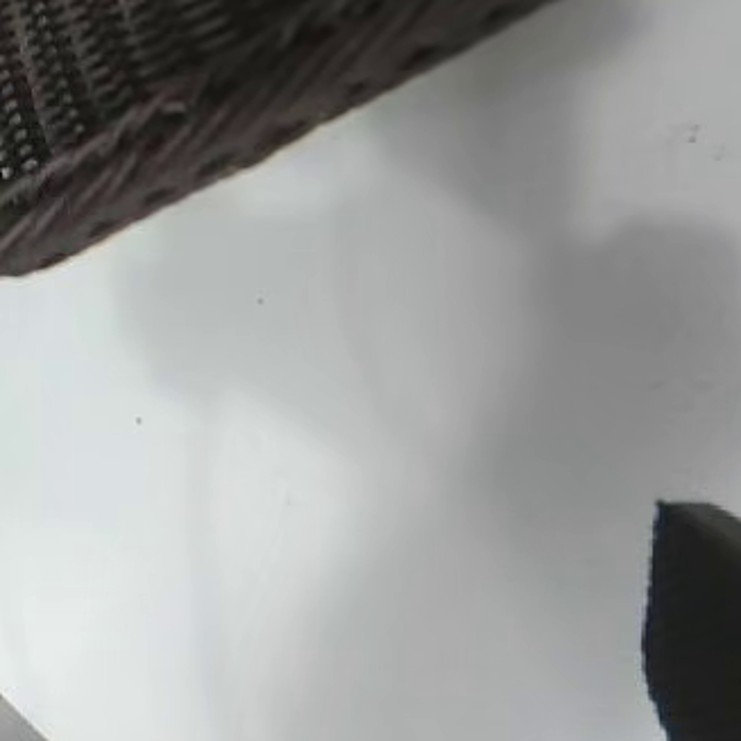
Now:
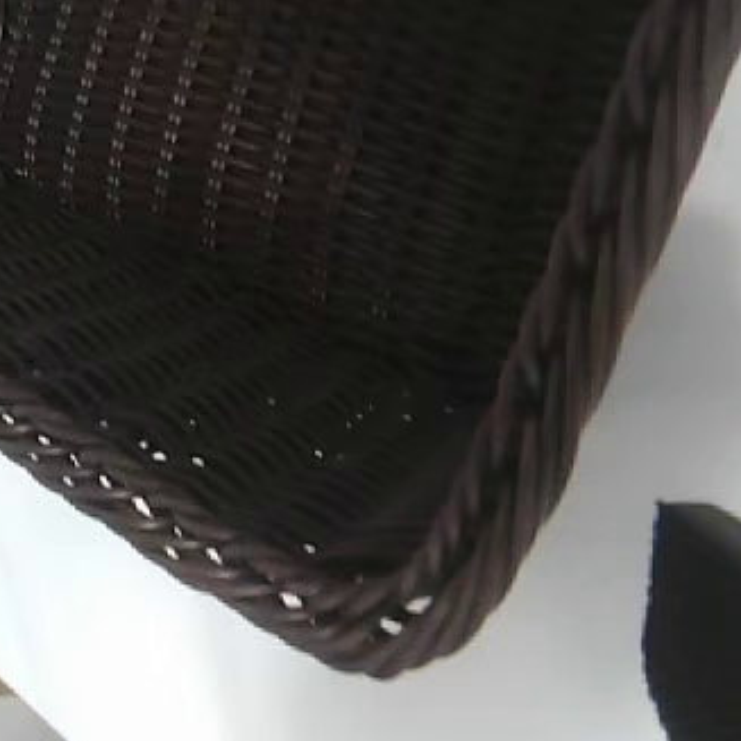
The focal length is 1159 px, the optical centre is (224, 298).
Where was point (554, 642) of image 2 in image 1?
hidden
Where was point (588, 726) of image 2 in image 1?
hidden
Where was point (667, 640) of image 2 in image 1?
on the gripper
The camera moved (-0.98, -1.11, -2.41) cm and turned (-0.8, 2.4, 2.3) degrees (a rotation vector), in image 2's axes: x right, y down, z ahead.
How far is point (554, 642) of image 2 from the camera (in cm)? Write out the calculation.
Same point in image 1: hidden, so can't triangulate
Depth by eye ~ 30.8 cm
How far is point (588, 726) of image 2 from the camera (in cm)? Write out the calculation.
Same point in image 1: hidden, so can't triangulate
Depth by eye ~ 30.3 cm
